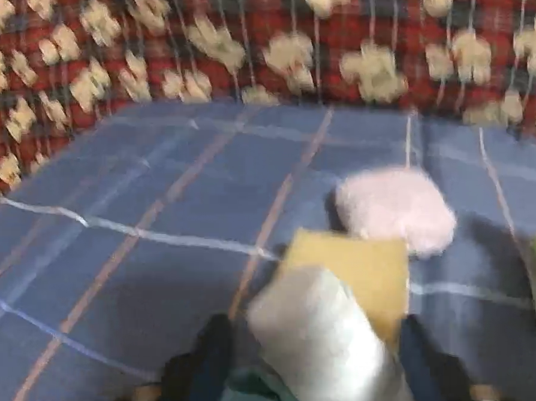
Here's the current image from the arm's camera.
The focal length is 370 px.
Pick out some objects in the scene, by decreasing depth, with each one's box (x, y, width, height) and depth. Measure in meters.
1. pink sponge: [336, 167, 120, 90]; 0.218 m
2. yellow sponge: [280, 229, 128, 118]; 0.161 m

